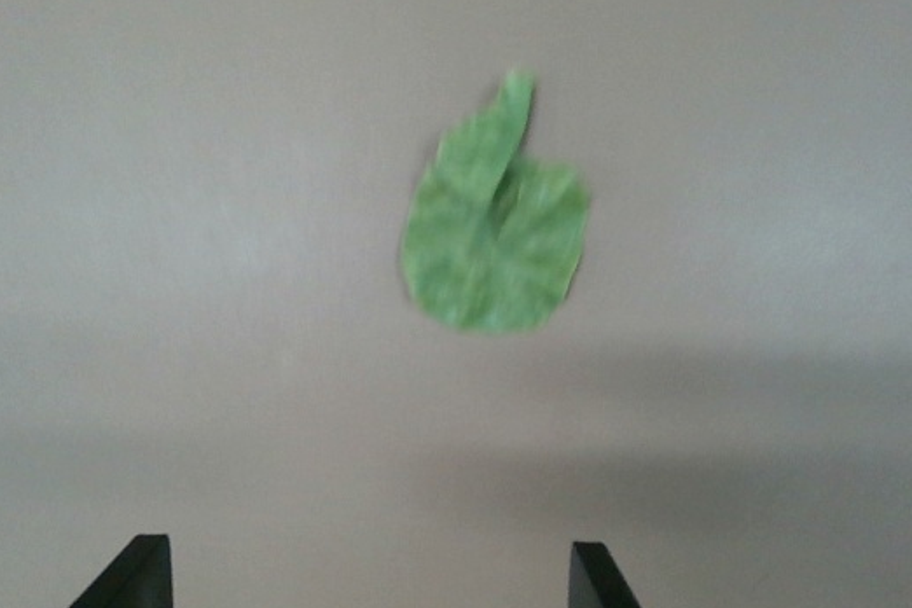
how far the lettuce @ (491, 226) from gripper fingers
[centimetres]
26.4 cm
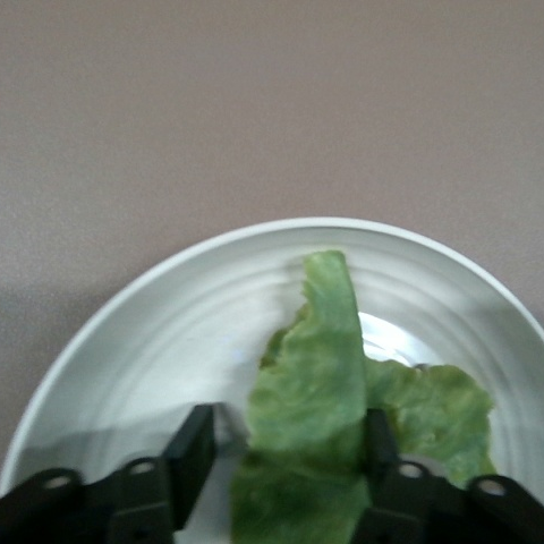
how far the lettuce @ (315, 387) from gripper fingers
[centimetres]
3.8 cm
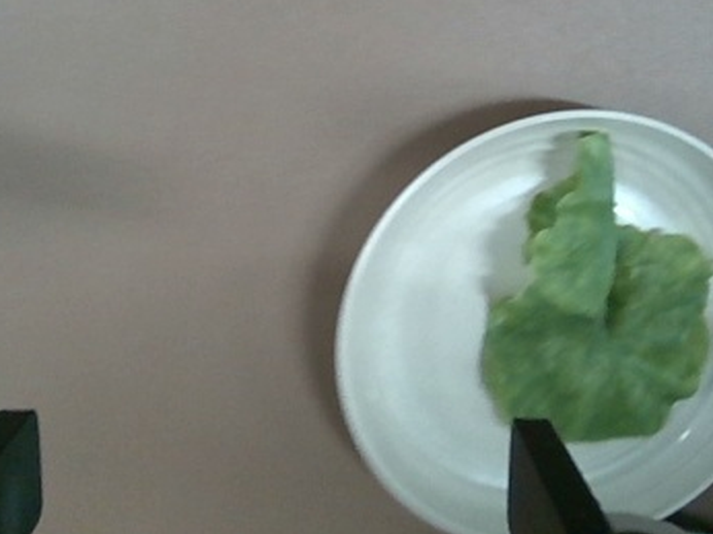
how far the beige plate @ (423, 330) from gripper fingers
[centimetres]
19.5 cm
